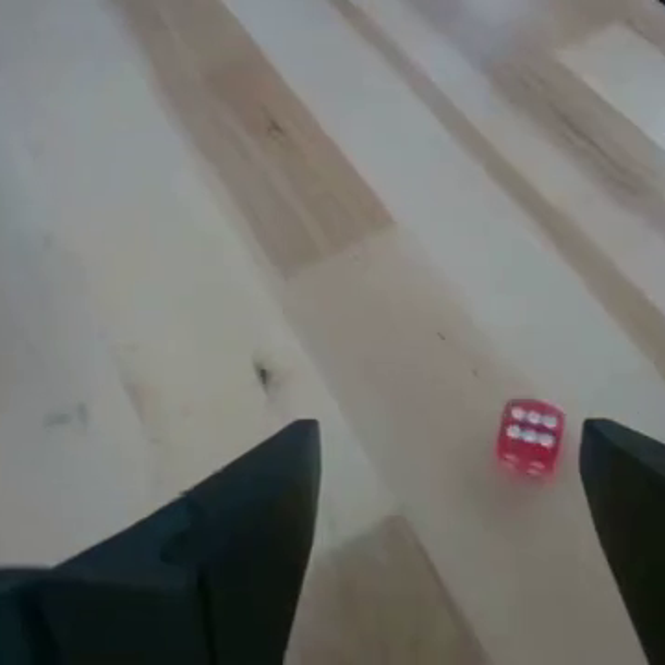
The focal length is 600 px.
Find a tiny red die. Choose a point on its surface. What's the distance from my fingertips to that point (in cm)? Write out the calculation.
Where the fingertips would meet: at (460, 442), depth ≈ 11.0 cm
Tiny red die: at (529, 440), depth ≈ 13.8 cm
Forward = object depth - fingertip depth = 13.8 - 11.0 = 2.8 cm
Right of the fingertips ≈ 1.8 cm
Down from the fingertips ≈ 0.4 cm
Straight-line distance = √(forward² + right² + down²) = √(2.8² + 1.8² + 0.4²) = 3.4 cm
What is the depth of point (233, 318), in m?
0.170
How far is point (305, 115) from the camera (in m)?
0.209
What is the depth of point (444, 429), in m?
0.151
